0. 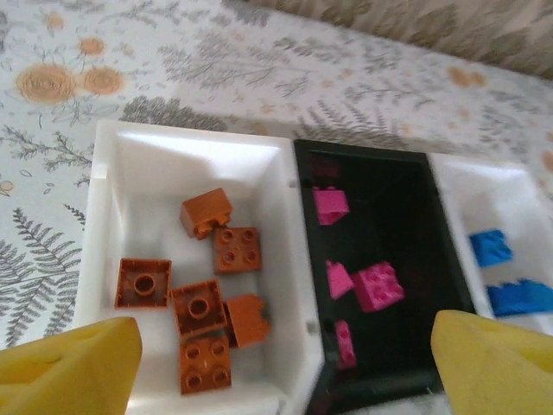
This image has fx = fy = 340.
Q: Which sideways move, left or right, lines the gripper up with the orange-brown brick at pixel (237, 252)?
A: Left
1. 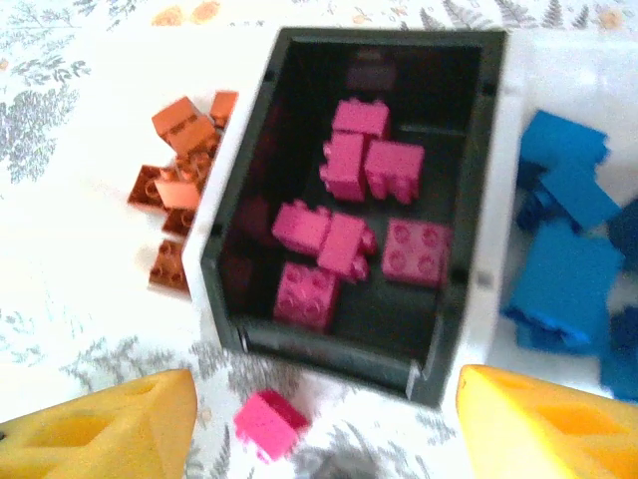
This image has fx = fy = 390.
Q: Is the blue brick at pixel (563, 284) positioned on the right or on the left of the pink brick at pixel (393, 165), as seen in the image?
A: Right
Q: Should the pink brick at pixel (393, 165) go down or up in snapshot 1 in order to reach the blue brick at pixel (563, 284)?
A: Down
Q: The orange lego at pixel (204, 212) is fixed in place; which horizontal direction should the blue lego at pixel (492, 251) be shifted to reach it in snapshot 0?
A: Left
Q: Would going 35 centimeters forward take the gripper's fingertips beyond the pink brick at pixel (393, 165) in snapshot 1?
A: Yes
